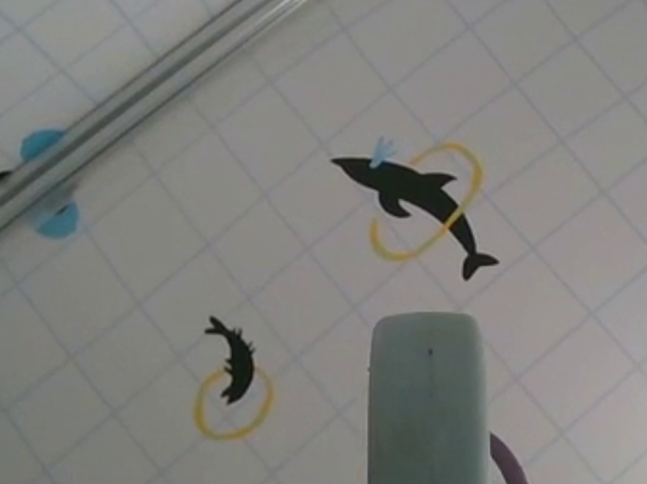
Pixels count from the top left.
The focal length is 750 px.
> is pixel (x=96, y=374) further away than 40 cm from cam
yep
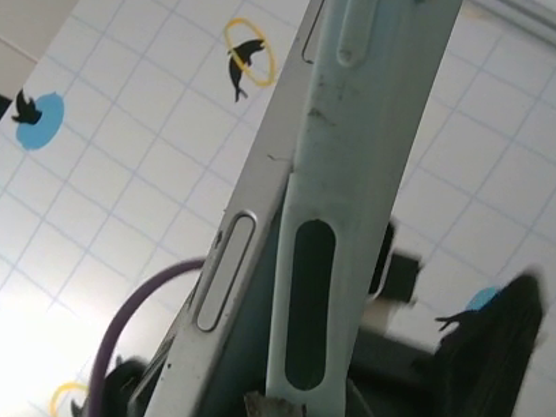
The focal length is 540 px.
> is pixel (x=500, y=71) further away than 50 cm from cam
yep
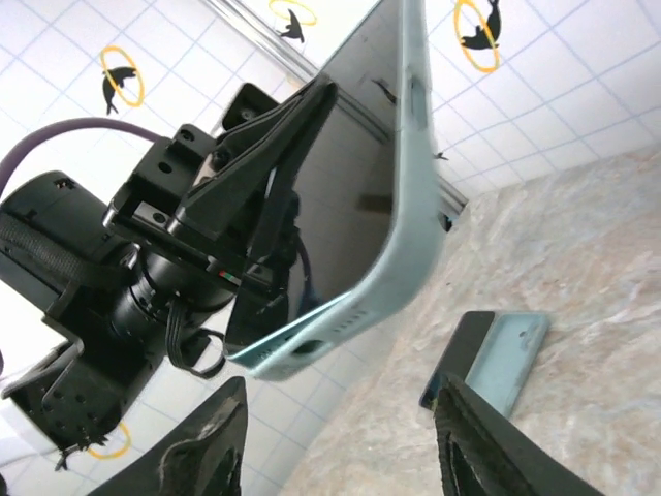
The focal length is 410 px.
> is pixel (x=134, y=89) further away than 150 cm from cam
nope
